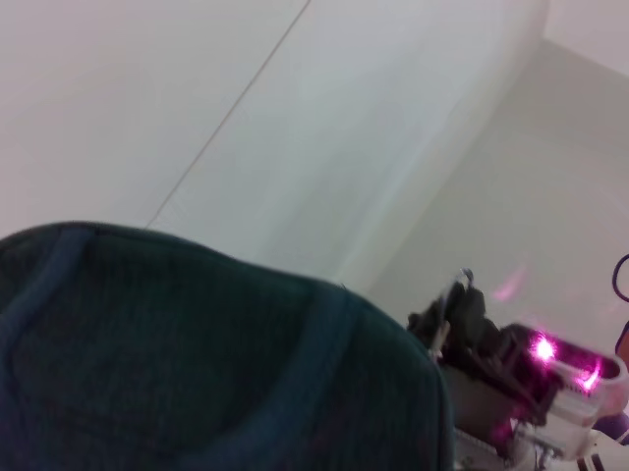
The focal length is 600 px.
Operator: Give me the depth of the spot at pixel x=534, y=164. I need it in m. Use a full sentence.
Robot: The camera is separated from the spot at pixel x=534, y=164 by 1.53 m.
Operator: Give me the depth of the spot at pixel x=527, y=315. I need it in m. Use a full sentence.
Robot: The camera is separated from the spot at pixel x=527, y=315 by 1.47 m.
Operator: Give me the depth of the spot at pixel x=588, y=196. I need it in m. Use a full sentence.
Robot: The camera is separated from the spot at pixel x=588, y=196 by 1.49 m.
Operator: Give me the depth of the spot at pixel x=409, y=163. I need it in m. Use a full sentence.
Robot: The camera is separated from the spot at pixel x=409, y=163 by 1.22 m.
